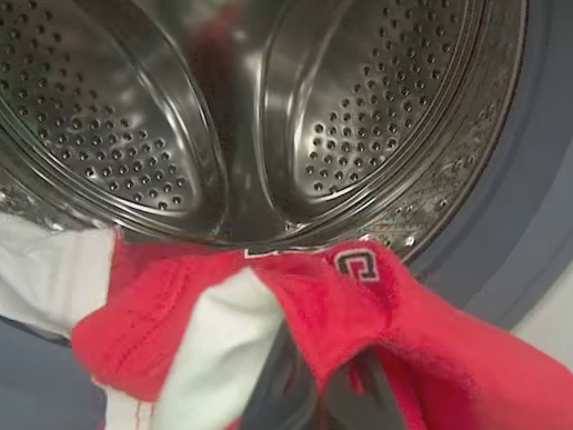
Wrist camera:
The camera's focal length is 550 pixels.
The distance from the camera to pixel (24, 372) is 0.233 metres.
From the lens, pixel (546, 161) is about 0.187 metres away.
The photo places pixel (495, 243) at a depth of 0.206 metres.
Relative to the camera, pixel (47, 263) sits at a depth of 0.259 metres.
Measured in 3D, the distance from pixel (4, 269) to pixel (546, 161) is 0.233 metres.
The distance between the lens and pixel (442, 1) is 0.468 metres.
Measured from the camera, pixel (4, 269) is 0.251 metres away.
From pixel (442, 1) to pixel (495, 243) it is 0.333 metres.
